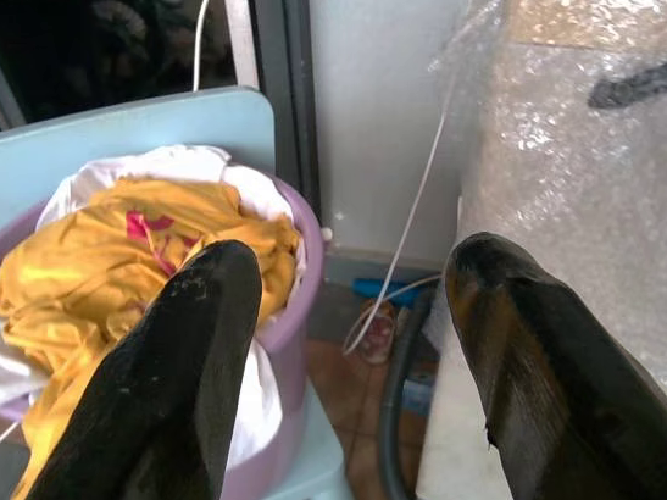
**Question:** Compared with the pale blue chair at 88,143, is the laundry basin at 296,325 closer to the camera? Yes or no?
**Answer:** Yes

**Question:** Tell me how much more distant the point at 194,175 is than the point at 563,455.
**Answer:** About 47.1 centimeters

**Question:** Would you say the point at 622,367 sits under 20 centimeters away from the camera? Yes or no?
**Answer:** Yes

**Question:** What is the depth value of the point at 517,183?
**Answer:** About 36.0 centimeters

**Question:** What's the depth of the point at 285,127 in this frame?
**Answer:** About 95.4 centimeters

